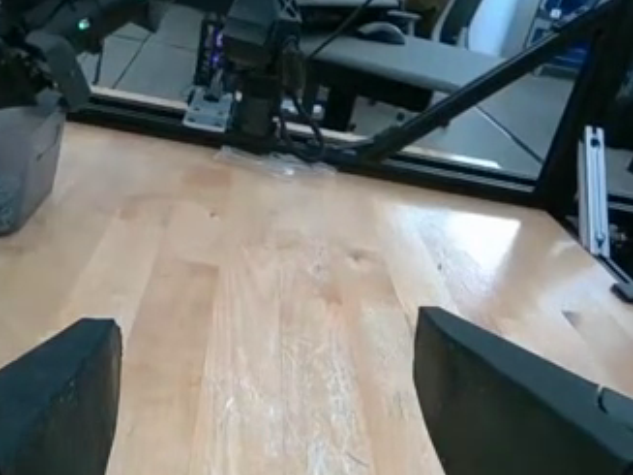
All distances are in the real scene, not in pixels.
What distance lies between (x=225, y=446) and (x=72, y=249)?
0.211 metres

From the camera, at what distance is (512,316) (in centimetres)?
51.6

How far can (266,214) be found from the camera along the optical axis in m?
0.582

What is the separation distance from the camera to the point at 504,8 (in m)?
4.461

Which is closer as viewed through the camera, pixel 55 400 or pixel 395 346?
pixel 55 400

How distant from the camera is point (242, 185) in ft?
2.084

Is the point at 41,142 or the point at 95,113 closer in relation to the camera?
the point at 41,142

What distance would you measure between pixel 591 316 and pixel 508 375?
50.6cm

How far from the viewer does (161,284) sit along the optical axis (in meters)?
0.430

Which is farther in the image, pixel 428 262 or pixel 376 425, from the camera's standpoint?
pixel 428 262

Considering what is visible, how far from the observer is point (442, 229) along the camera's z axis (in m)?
0.648

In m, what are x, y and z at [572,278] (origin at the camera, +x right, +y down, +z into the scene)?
(0.227, 0.036, 0.617)

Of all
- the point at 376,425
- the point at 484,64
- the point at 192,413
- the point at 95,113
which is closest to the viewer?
the point at 192,413

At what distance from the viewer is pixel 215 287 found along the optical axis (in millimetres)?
446

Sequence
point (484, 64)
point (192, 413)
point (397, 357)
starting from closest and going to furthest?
1. point (192, 413)
2. point (397, 357)
3. point (484, 64)

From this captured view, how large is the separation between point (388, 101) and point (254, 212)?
2.129ft

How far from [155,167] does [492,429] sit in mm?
578

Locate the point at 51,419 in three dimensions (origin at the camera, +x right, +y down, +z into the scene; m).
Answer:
(-0.030, 0.021, 0.067)

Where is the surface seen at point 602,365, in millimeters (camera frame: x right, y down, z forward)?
(197, 89, 480)

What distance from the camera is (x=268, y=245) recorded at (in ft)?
1.721

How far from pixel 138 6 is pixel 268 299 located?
0.260 metres

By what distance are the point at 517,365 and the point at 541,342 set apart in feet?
1.408

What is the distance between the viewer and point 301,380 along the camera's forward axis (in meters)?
0.375
